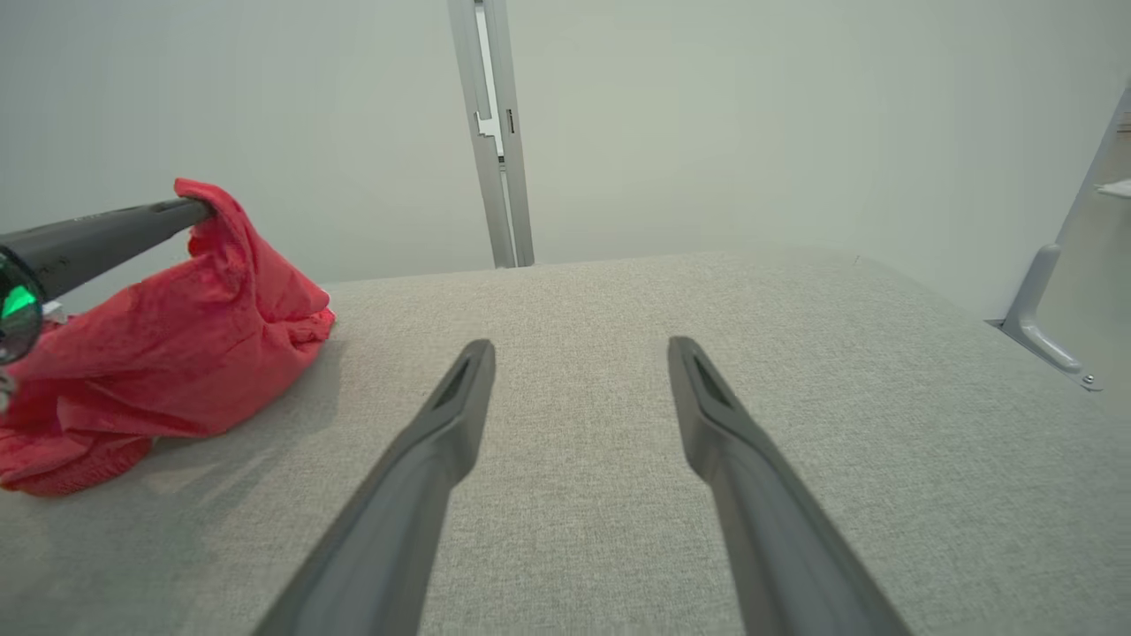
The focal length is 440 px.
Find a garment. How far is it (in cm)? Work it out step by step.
Location: (163, 365)
Edges: (85, 313), (218, 433)
Apparent size = sqrt((218 - 85)**2 + (433 - 313)**2) = 179 px
True size ~ 9.7 cm
Depth = focal length * true size / apparent size = 440 * 9.7 / 179 = 23.8 cm
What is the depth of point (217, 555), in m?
0.21
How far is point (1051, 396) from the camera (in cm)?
27.1
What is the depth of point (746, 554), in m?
0.06
